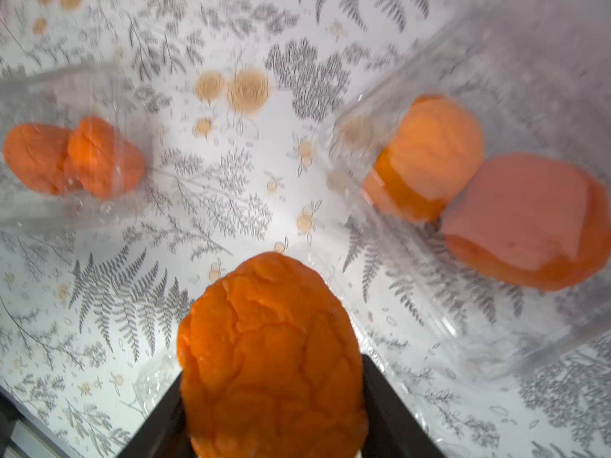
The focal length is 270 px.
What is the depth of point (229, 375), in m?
0.069
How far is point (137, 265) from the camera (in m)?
0.273
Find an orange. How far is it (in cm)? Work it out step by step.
Location: (268, 348)
Opposite edges: (182, 366), (359, 350)
Apparent span = √((359 − 182)² + (366 − 350)²) = 178 px
Real span ≈ 4.9 cm
Depth = focal length × real span / apparent span = 270 × 4.9 / 178 = 7.4 cm
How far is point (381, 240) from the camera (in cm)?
22.1
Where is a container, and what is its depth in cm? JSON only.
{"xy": [505, 327], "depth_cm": 19.7}
